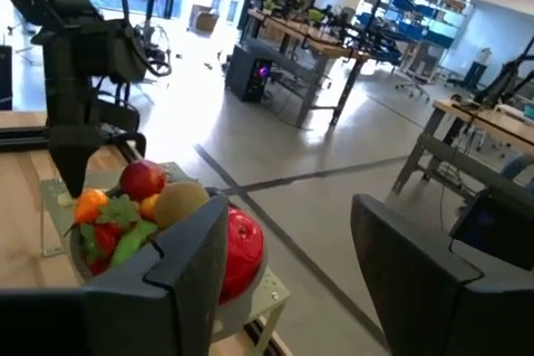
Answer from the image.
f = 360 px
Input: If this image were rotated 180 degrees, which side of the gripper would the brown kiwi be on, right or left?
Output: right
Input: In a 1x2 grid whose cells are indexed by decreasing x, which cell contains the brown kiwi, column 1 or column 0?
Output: column 1
